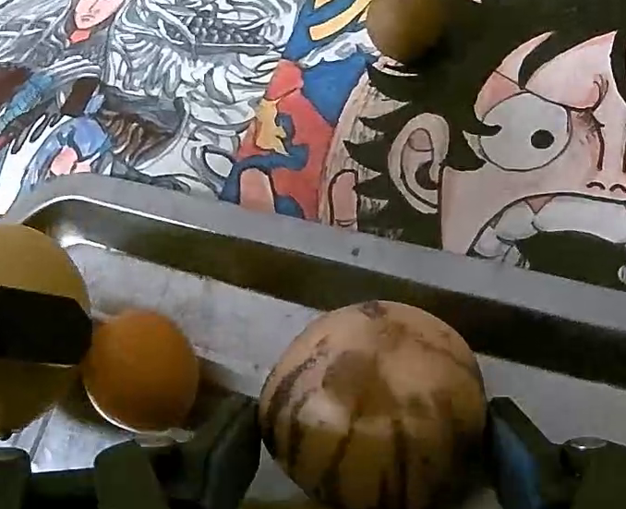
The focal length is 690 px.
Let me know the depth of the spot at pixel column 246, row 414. 0.130 metres.
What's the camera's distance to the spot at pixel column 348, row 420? 0.125 metres.
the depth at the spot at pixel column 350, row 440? 0.124 metres.
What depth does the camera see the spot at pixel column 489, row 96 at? 0.216 metres.
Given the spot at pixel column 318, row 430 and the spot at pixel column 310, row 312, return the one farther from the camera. The spot at pixel column 310, row 312.
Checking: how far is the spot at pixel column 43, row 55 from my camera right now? 0.292 metres.
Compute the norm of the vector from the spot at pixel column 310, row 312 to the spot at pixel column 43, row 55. 0.186 metres.
